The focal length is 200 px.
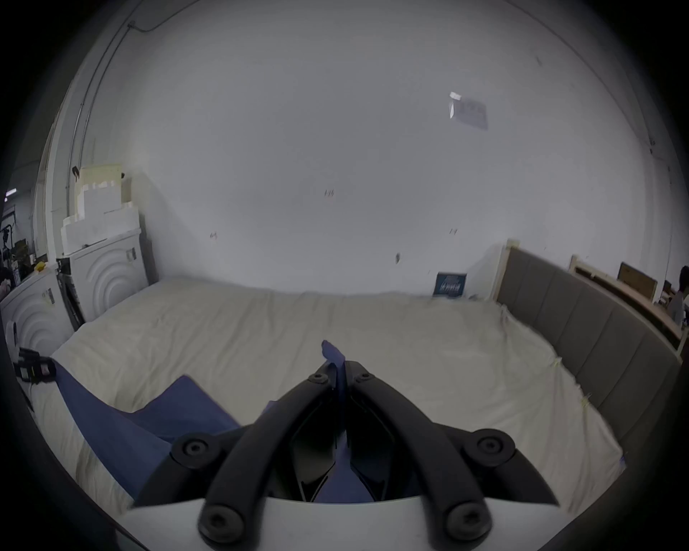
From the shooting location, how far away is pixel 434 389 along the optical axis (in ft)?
1.435

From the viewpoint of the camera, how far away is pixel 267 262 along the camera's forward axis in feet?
3.275

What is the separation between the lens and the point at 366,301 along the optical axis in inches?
35.30

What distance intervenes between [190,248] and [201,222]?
0.626ft

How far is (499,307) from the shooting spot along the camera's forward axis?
79.7 cm

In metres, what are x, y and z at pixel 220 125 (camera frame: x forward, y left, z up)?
(0.755, 0.660, 0.798)

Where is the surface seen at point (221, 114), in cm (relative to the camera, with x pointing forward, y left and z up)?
(73.1, 66.3, 86.3)

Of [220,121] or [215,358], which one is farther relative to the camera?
[220,121]

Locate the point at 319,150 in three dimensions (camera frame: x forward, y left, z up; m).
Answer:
(0.805, 0.115, 0.568)

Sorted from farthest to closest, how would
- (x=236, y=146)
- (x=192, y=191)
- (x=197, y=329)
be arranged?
1. (x=192, y=191)
2. (x=236, y=146)
3. (x=197, y=329)

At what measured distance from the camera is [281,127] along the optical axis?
0.767m

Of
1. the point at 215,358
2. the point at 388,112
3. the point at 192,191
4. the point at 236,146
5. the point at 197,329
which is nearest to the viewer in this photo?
the point at 215,358

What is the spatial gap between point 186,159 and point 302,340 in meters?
1.187

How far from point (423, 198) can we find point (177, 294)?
1300 mm

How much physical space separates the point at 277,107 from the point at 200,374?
3.694 ft

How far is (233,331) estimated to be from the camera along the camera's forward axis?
629 mm

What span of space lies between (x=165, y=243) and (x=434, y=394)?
1605mm

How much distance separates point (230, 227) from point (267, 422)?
1.105 m

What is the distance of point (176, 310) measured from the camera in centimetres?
68.8

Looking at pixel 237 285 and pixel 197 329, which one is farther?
pixel 237 285

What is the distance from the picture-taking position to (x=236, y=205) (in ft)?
2.976

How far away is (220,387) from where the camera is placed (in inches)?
15.77

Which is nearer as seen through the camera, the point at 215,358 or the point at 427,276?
the point at 215,358
